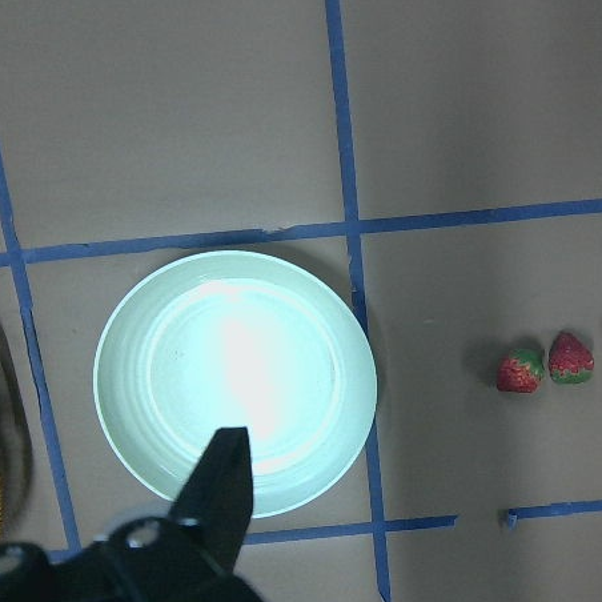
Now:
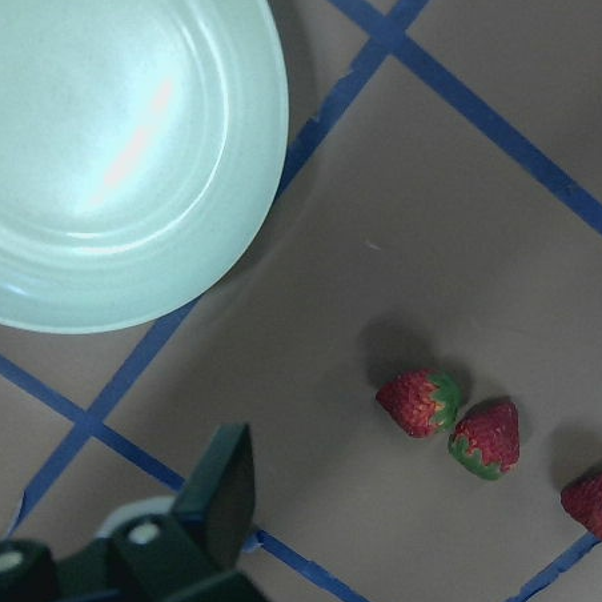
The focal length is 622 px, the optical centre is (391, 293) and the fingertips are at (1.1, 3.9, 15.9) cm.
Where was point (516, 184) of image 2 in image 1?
[466, 235]
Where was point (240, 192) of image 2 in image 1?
[351, 351]
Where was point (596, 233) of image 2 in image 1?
[523, 221]
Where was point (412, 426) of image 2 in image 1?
[525, 387]
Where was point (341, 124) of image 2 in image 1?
[367, 282]
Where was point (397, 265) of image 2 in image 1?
[449, 319]
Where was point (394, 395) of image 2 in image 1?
[504, 380]
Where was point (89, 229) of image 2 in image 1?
[301, 429]
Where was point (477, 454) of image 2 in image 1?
[567, 372]
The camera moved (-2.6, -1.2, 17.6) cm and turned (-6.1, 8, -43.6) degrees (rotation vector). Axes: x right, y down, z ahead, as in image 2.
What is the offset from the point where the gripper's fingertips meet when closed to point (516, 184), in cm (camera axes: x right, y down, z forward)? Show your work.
In image 1: (466, 235)
Lens distortion: small
Without the rotation = (466, 235) rotated by (6.1, -8, 43.6) degrees = (430, 211)
Parallax in x = 430 - 516 = -86 px
Pixels from centre = 430 - 391 = 39 px
Depth = (focal length * move right - pixels from centre * move ahead) / parallax = (622 * (-2.6) - 39 * 17.6) / (-86) = (-1617.2 - 686.4) / (-86) = -2303.6 / (-86) = 26.8 cm
Right of the camera = (x - centre x) * depth / focal length = (516 - 391) * 26.8 / 622 = 5.4 cm
Down from the camera = (y - centre y) * depth / focal length = (184 - 293) * 26.8 / 622 = -4.7 cm
From the fingertips = (right, down, depth) - fingertips = (5.4, -4.7, 26.8) - (1.1, 3.9, 15.9) = (4.3, -8.6, 10.9) cm
Between the fingers? no
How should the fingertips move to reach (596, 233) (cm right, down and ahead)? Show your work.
In image 1: (523, 221)
Lens distortion: small
Without the rotation = (523, 221) rotated by (6.1, -8, 43.6) degrees = (480, 241)
Parallax in x = 480 - 596 = -116 px
Pixels from centre = 480 - 391 = 89 px
Depth = (focal length * move right - pixels from centre * move ahead) / parallax = (622 * (-2.6) - 89 * 17.6) / (-116) = (-1617.2 - 1566.4) / (-116) = -3183.6 / (-116) = 27.4 cm
Right of the camera = (x - centre x) * depth / focal length = (596 - 391) * 27.4 / 622 = 9.0 cm
Down from the camera = (y - centre y) * depth / focal length = (233 - 293) * 27.4 / 622 = -2.6 cm
From the fingertips = (right, down, depth) - fingertips = (9.0, -2.6, 27.4) - (1.1, 3.9, 15.9) = (7.9, -6.5, 11.5) cm
Between the fingers? no
